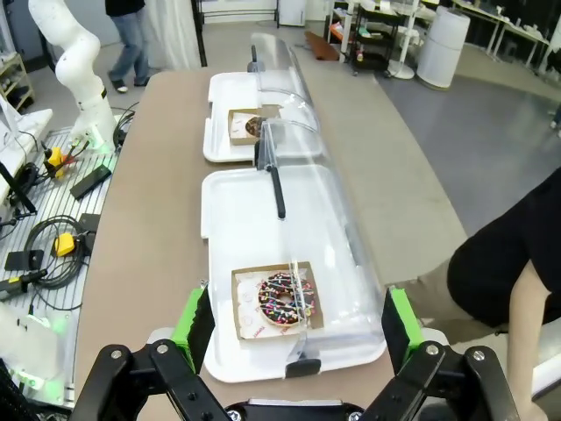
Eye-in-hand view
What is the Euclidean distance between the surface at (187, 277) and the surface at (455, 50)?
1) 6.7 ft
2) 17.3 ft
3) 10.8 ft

3

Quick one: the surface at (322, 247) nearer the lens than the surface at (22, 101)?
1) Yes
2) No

1

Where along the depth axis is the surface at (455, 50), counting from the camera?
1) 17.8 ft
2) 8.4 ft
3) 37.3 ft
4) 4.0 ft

2

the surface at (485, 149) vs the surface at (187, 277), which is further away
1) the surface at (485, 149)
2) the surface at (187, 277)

1

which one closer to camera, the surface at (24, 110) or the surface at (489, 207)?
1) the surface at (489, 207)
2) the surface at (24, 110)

1

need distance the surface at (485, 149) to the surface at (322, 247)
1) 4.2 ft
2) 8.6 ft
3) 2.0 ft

2

